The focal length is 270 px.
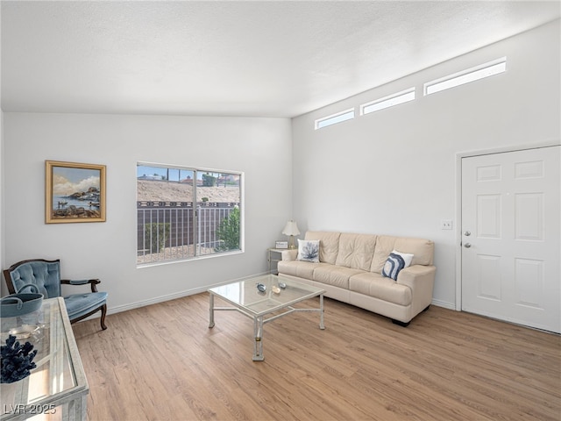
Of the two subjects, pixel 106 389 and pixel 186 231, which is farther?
pixel 186 231

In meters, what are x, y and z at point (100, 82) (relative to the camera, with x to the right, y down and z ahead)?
(-1.62, -1.15, 2.42)

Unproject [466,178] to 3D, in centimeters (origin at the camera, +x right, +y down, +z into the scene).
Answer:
(227, -39, 327)

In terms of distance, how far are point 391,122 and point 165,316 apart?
4021mm

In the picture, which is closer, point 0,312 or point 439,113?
point 0,312

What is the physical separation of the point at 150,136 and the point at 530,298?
4.91 meters

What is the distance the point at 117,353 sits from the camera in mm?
2438

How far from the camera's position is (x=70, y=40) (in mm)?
1754

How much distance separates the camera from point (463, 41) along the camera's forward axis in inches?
114

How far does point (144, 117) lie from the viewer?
3.61 m

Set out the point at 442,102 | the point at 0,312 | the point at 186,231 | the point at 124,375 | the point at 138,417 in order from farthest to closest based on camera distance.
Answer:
1. the point at 186,231
2. the point at 442,102
3. the point at 124,375
4. the point at 138,417
5. the point at 0,312

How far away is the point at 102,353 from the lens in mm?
2449

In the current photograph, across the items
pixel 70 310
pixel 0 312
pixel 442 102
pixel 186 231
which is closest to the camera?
pixel 0 312

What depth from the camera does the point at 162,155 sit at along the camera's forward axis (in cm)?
378

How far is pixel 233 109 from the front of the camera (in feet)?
13.0

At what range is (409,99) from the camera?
376 cm

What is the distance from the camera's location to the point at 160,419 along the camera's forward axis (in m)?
1.69

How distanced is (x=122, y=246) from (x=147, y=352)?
152cm

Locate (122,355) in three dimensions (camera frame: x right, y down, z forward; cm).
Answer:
(-142, 130, 241)

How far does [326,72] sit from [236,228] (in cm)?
283

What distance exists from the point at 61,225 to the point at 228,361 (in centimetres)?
242

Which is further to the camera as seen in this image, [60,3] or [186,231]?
[186,231]

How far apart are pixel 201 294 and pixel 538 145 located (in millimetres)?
4524
